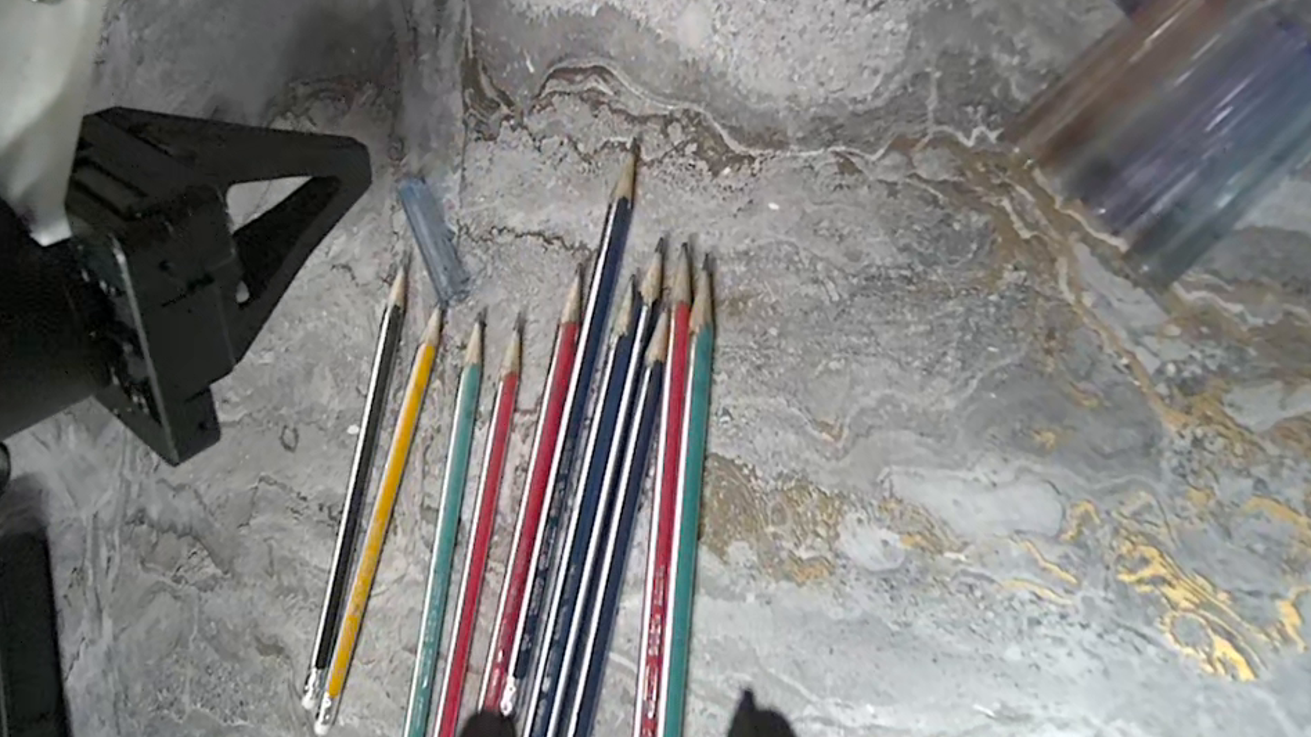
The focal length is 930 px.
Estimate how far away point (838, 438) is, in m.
0.234
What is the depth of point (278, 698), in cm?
40.5
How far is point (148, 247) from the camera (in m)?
0.241
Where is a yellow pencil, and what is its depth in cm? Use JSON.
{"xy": [427, 352], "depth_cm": 33.5}
